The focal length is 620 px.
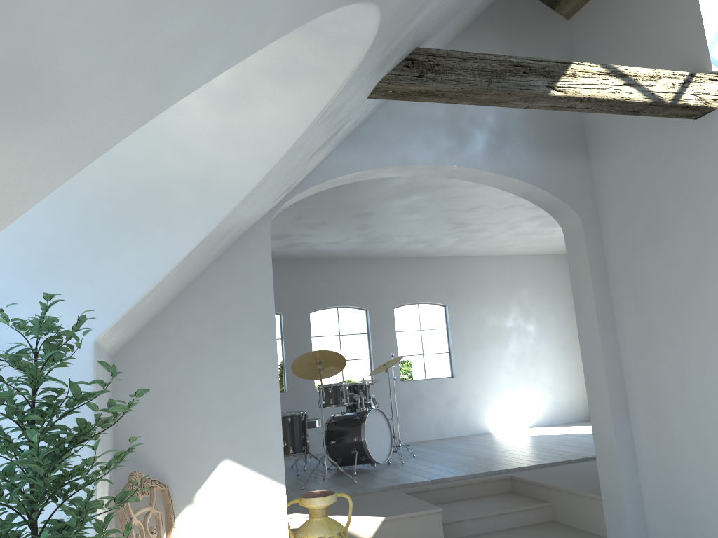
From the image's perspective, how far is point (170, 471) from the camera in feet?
12.4

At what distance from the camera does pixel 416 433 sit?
9.71m

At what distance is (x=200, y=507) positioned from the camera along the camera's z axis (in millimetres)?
3807

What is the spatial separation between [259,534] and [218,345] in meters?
1.21

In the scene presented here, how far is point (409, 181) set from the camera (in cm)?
620

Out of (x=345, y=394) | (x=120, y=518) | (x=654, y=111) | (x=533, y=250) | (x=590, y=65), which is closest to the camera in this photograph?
(x=120, y=518)

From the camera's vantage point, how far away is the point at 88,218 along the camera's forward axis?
8.78ft

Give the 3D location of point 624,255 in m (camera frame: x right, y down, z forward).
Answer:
(2.08, -0.11, 4.88)

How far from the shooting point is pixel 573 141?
522 centimetres

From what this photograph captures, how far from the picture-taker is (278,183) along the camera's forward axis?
3397 millimetres

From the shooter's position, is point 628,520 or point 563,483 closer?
point 628,520

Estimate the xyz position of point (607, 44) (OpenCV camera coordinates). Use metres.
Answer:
(2.00, -1.81, 5.00)

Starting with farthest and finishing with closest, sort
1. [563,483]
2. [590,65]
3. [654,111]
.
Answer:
[563,483], [654,111], [590,65]

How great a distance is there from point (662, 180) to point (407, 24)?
2825 millimetres

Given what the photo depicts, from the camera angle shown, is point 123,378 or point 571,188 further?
point 571,188

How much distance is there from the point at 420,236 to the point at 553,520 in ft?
14.0

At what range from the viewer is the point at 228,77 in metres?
2.36

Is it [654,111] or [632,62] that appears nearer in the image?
[654,111]

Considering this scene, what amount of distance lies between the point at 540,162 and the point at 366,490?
341 cm

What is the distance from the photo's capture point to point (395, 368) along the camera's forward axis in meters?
9.40

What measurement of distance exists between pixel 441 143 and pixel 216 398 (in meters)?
2.53

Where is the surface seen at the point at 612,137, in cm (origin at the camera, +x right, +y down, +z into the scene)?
(203, -105, 497)

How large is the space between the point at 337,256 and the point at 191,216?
6.92 metres
